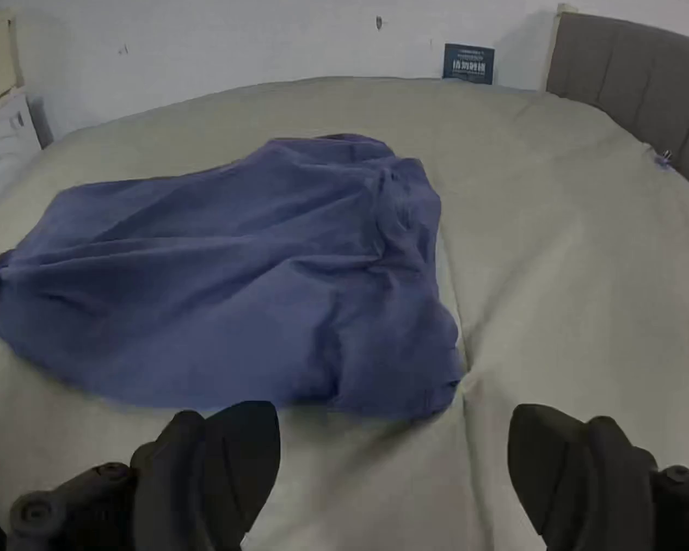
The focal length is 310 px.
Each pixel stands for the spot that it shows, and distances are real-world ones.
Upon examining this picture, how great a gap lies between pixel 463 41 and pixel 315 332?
42.09 inches

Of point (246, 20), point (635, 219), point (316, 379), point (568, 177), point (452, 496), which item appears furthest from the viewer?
point (246, 20)

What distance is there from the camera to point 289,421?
18.8 centimetres

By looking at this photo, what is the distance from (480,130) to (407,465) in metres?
0.489

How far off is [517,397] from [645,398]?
108mm

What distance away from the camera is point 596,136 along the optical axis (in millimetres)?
401

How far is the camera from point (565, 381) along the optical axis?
16.3 cm

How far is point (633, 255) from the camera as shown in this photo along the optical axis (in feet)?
0.716

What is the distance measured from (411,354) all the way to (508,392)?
0.068 metres

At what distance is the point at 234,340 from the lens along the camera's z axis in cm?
20.6

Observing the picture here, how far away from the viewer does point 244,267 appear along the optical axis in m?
0.236

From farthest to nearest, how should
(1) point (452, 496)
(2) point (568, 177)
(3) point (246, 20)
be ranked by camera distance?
(3) point (246, 20)
(2) point (568, 177)
(1) point (452, 496)

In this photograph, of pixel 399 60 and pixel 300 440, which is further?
pixel 399 60

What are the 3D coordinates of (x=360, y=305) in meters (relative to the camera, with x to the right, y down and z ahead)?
(0.010, 0.020, 0.205)

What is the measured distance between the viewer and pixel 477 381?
0.579ft

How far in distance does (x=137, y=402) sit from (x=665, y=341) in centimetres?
43.5

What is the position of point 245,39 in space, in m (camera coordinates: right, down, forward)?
(-0.368, -0.778, 0.816)

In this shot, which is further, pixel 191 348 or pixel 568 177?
pixel 568 177

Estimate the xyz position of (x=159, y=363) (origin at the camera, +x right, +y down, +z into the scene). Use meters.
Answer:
(-0.141, 0.065, 0.203)

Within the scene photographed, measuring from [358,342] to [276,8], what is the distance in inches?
42.55

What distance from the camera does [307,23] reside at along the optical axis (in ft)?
2.555

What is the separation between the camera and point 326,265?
224mm

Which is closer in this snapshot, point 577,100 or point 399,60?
point 577,100
